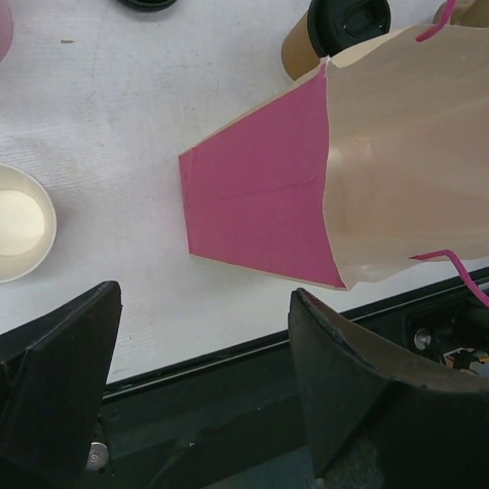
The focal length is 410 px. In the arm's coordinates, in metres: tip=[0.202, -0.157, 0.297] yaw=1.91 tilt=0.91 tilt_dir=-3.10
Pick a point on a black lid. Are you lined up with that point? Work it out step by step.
Black lid: at (343, 22)
Where the gripper would land if it went straight down: (115, 254)
Error right in the picture ~ 0.191 m
Error up in the picture ~ 0.221 m
Picture right, in the arm's axes = (cos(yaw), sin(yaw)) = (cos(1.91), sin(1.91)) = (-0.333, 0.943)
Picture up, in the arm's axes = (-sin(yaw), cos(yaw)) = (-0.943, -0.333)
Move = error right * picture right + error up * picture up = 0.191 * (-0.333, 0.943) + 0.221 * (-0.943, -0.333) = (-0.272, 0.107) m
Target = tip + move = (0.202, -0.157) + (-0.272, 0.107) = (-0.070, -0.050) m
Distance to move = sqrt((-0.272)**2 + 0.107**2) = 0.292 m
Lined up (within 0.02 m)? 0.292 >= 0.02, so no
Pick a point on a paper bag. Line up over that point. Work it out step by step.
Paper bag: at (293, 196)
Where the gripper would land if it went straight down: (115, 254)
Error right in the picture ~ 0.069 m
Error up in the picture ~ 0.043 m
Picture right, in the arm's axes = (cos(yaw), sin(yaw)) = (cos(1.91), sin(1.91)) = (-0.333, 0.943)
Picture up, in the arm's axes = (-sin(yaw), cos(yaw)) = (-0.943, -0.333)
Move = error right * picture right + error up * picture up = 0.069 * (-0.333, 0.943) + 0.043 * (-0.943, -0.333) = (-0.064, 0.051) m
Target = tip + move = (0.202, -0.157) + (-0.064, 0.051) = (0.138, -0.106) m
Distance to move = sqrt((-0.064)**2 + 0.051**2) = 0.082 m
Lined up before moving (within 0.02 m)? 0.082 >= 0.02, so no
